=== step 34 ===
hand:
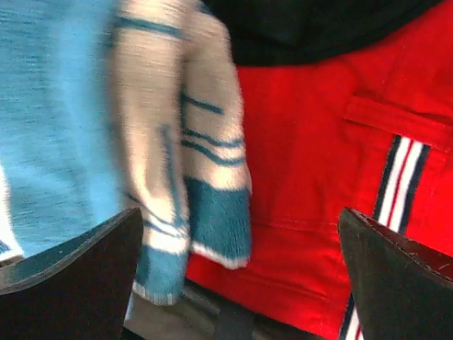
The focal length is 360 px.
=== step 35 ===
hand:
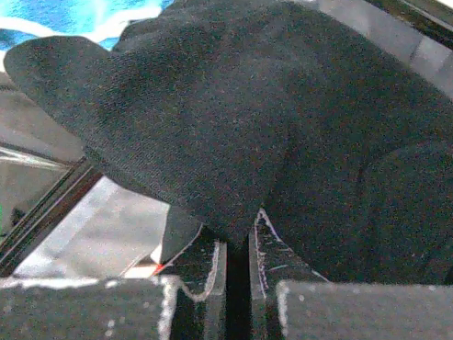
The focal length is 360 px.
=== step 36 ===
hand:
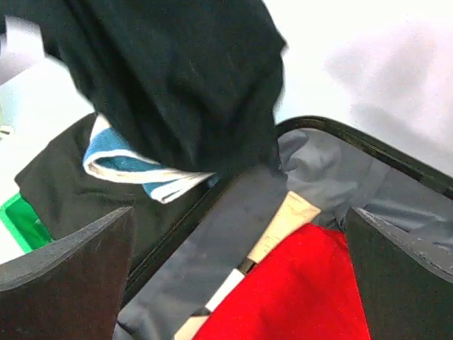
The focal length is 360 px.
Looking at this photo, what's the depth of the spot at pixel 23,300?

7.6 cm

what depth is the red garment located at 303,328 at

39.9 cm

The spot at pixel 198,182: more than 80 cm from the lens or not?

no

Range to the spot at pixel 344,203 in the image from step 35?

20.4 cm

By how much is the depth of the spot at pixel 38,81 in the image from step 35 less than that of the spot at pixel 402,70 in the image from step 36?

31.0 cm

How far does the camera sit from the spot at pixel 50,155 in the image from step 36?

52.4 cm

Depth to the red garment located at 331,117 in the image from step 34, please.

19.7 cm

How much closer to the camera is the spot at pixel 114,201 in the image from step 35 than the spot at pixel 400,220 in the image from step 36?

17.4 cm

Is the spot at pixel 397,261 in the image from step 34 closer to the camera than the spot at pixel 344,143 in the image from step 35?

yes

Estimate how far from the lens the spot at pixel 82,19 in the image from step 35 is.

29.0 cm

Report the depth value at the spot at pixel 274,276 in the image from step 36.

42.3 cm

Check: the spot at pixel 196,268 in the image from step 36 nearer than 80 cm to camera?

yes

